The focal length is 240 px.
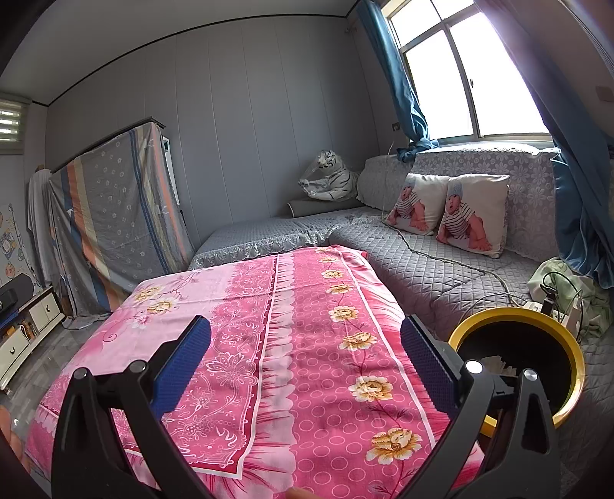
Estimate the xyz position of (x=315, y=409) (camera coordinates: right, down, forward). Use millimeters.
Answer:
(10, 175, 215)

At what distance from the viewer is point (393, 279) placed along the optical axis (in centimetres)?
80.1

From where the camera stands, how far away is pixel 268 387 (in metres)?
0.265

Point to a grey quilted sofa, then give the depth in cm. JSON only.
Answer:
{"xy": [441, 261], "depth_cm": 80.7}

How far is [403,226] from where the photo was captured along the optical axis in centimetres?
128.3

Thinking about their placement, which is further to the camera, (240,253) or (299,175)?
(299,175)

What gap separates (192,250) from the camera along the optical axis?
200.8 centimetres

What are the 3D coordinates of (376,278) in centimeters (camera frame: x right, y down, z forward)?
(17.6, 7.2, 57.6)

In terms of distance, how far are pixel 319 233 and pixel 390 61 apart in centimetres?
168.9

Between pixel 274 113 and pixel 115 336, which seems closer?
pixel 115 336

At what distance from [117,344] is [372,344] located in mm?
519

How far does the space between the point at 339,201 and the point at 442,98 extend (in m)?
1.424

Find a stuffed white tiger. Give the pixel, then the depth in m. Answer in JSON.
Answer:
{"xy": [326, 177], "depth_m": 2.228}

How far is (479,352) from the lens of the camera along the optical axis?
0.337 m

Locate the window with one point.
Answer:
(453,77)

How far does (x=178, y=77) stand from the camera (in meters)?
1.800

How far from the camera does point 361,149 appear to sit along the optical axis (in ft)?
8.100

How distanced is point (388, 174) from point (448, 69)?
1143mm

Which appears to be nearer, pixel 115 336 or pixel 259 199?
pixel 115 336

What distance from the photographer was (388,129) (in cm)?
220.2
